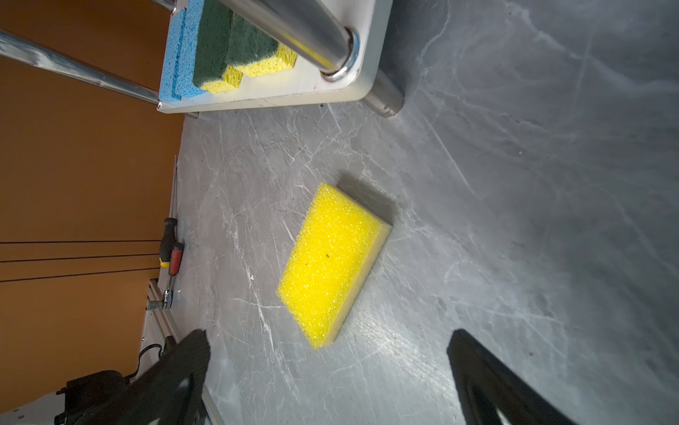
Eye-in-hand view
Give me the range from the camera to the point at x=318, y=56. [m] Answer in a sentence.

The point at x=318, y=56 has a depth from the camera of 0.131 m.

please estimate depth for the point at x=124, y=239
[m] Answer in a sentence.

Relative to the camera, the point at x=124, y=239 sits at a depth of 0.577 m.

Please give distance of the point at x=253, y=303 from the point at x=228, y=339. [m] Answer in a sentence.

Going straight from the point at x=253, y=303 to the point at x=228, y=339 covers 0.082 m.

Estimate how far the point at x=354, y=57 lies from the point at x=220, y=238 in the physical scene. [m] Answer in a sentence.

Between the point at x=220, y=238 and the point at x=354, y=57, the distance is 0.332 m.

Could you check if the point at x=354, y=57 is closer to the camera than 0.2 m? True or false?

true

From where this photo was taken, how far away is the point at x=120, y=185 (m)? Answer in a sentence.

The depth at the point at x=120, y=185 is 0.549 m.

